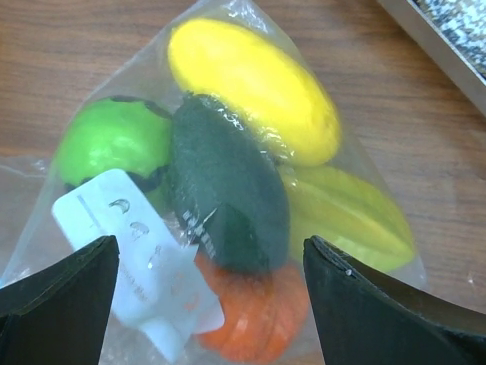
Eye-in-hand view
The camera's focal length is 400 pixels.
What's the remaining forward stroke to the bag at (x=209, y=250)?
0.013 metres.
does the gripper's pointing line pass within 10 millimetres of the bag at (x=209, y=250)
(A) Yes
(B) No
B
